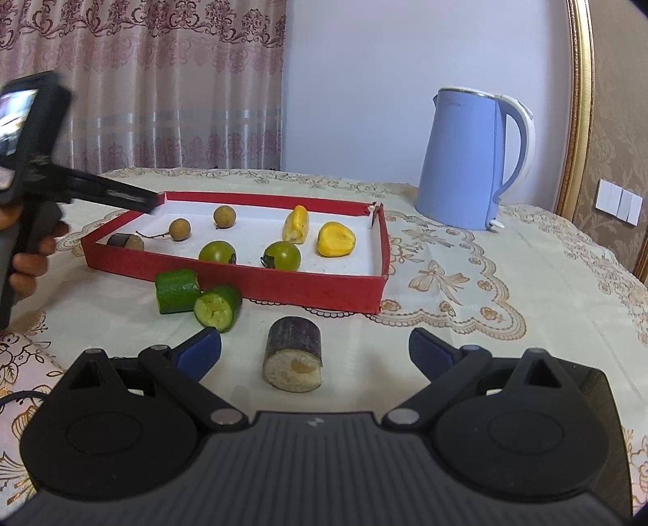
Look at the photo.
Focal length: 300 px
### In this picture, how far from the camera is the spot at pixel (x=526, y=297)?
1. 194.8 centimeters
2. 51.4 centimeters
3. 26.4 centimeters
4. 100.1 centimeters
3

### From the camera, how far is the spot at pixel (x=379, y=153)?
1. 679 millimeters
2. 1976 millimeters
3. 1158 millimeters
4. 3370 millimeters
3

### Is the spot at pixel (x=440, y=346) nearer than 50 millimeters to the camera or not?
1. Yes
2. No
2

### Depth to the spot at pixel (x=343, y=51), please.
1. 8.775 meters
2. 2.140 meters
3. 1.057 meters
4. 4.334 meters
3

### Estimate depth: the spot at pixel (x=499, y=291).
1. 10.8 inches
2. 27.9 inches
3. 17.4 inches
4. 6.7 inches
1

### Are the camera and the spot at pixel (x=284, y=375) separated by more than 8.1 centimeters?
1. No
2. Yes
2

